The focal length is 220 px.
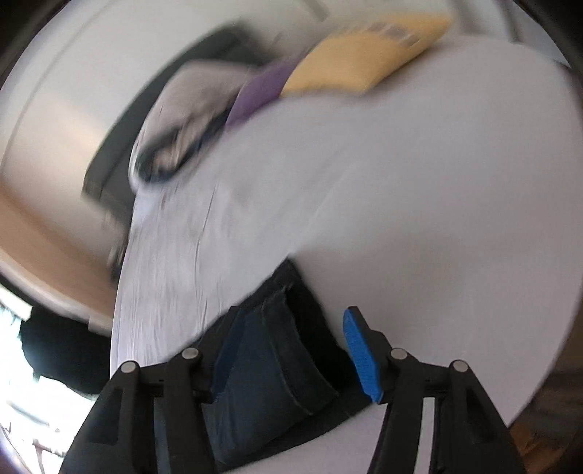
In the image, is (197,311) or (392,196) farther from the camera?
(197,311)

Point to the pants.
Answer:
(270, 364)

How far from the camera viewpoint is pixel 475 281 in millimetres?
140

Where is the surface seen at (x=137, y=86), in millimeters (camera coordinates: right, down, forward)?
(-1273, -1375, 1177)

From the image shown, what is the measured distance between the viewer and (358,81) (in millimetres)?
334

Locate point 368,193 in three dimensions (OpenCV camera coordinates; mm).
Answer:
(96, -70, 258)

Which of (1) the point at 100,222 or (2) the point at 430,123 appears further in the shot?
(1) the point at 100,222

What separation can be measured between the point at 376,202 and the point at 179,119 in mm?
1001

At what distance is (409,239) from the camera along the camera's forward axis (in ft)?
0.656

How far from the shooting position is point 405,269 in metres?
0.189

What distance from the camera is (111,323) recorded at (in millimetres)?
1412

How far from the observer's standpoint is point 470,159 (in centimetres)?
18.2

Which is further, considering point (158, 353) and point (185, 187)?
point (185, 187)

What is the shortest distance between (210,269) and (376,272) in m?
0.307

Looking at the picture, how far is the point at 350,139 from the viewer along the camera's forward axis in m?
0.332

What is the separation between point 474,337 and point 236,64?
7.211ft

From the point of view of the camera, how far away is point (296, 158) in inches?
16.13

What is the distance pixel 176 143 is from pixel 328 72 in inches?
29.70
